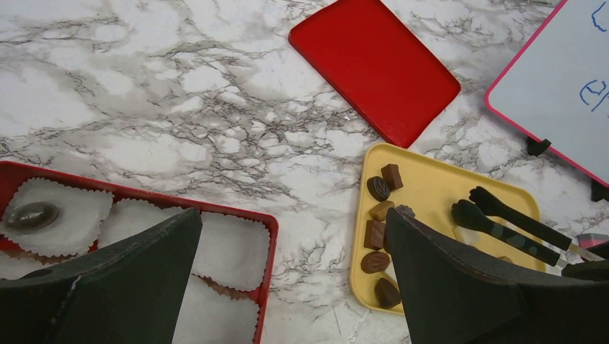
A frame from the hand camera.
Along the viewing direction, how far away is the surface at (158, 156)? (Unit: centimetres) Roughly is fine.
About 35 centimetres
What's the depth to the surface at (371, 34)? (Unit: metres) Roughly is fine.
About 0.52 metres
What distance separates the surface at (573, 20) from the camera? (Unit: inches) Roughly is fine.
About 18 inches
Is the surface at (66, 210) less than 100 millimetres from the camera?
Nope
